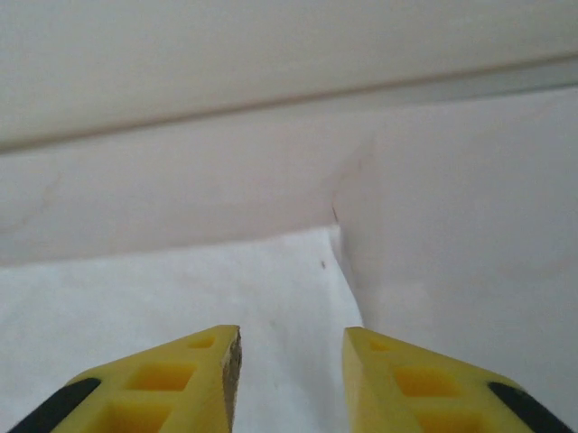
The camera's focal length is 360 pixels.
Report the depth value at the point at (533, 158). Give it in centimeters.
Roughly 23.0 cm.

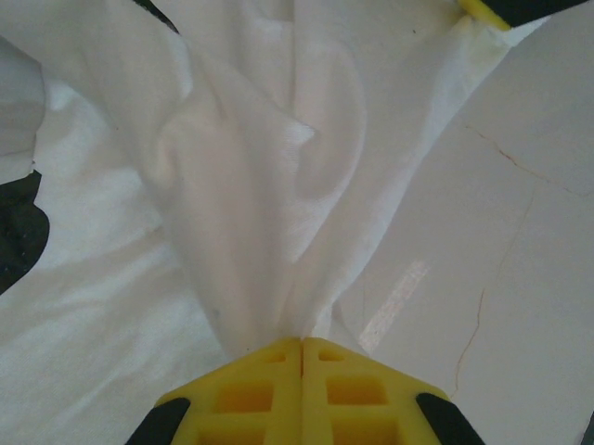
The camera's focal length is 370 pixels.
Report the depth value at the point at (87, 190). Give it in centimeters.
Roughly 13.2 cm.

